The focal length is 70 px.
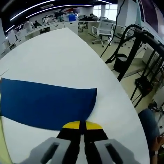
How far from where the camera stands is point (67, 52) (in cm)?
28.1

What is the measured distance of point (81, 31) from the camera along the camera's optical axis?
3.20 metres

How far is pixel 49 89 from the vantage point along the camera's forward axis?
16.9 cm

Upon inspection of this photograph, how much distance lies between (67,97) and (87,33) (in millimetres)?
3756

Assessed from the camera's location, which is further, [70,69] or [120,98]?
[70,69]

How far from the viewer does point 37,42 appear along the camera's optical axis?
0.45 m

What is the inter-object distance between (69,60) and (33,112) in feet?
0.65

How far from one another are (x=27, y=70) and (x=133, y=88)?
1.43 meters

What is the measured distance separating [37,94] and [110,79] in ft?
0.67

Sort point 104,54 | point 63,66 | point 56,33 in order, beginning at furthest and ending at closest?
point 104,54, point 56,33, point 63,66

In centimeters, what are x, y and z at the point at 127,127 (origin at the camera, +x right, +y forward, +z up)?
(10.0, 11.0, -9.6)

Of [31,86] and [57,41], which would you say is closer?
[31,86]

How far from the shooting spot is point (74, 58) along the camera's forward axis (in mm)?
251

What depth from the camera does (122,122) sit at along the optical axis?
0.12 m

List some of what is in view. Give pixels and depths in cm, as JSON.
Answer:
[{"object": "blue sleeve", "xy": [45, 102], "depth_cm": 14.7}]

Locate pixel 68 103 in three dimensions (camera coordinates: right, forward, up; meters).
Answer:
(-0.029, 0.146, -0.045)

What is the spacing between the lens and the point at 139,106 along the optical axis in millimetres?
849

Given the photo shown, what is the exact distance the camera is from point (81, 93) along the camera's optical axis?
6.26 inches
